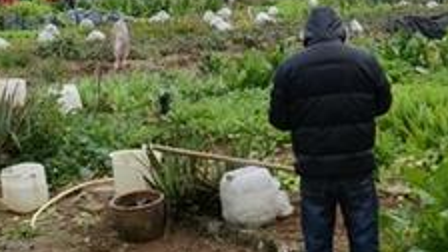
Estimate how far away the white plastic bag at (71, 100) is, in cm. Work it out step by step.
Endpoints: (70, 83), (70, 113)
Physical span ≈ 29.9 cm
Apparent span = 113 − 83 = 30 px
Focal length ≈ 1090 px
Depth = focal length × physical span / apparent span = 1090 × 29.9 / 30 = 1086.4 cm
